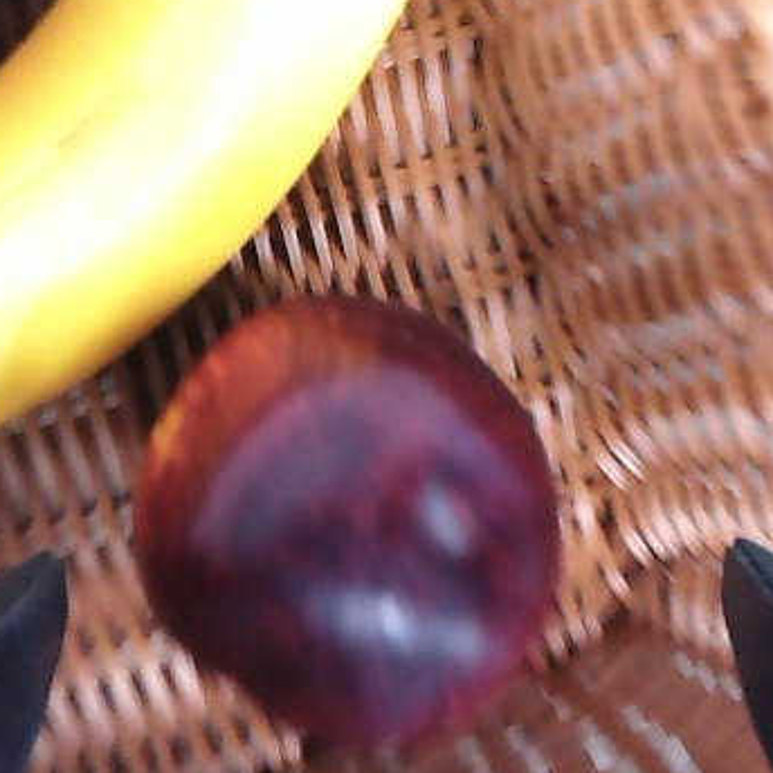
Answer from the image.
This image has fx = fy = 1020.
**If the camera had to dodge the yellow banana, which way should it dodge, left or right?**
right

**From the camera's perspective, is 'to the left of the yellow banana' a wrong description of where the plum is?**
yes

